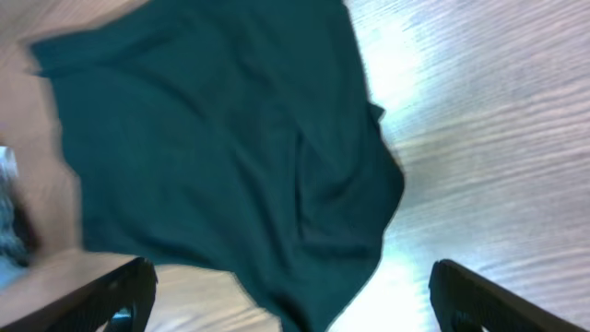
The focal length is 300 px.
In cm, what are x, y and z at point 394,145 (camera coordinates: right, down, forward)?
(11.5, -2.2, 33.6)

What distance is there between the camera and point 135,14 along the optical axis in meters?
0.41

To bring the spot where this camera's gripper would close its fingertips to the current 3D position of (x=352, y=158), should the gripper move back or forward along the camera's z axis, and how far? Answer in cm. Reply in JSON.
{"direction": "forward", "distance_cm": 24.5}

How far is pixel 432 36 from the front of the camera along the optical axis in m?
0.31

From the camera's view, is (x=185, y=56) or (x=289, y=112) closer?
(x=289, y=112)

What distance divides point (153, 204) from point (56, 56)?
281mm

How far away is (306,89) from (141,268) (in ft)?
0.98

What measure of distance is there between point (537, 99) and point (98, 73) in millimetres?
563

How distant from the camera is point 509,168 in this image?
0.30m

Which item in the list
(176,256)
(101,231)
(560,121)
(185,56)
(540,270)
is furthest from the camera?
(101,231)

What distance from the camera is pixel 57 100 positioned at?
0.48 metres

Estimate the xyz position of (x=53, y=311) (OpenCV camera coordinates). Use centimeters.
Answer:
(-4.8, 3.0, 6.0)

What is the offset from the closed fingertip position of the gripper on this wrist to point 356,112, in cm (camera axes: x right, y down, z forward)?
(7.2, -9.3, 24.3)

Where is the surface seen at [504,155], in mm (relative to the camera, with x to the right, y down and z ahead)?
(218, -10, 305)

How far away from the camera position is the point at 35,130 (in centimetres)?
51.2

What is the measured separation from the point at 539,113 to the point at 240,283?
16.06 inches

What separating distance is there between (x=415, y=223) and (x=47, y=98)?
0.59 meters

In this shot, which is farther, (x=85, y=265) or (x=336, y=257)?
(x=85, y=265)

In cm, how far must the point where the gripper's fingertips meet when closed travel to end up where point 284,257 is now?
31.0

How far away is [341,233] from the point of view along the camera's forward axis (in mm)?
357

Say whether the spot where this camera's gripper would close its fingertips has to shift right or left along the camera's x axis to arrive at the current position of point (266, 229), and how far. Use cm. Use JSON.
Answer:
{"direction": "left", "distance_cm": 3.3}

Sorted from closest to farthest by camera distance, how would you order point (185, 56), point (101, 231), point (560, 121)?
point (560, 121) < point (185, 56) < point (101, 231)

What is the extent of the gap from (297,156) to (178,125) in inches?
7.07

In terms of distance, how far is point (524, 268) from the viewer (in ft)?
1.04

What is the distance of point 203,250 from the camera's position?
43.6cm

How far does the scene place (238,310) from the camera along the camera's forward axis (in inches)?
17.38

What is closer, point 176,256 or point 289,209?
point 289,209
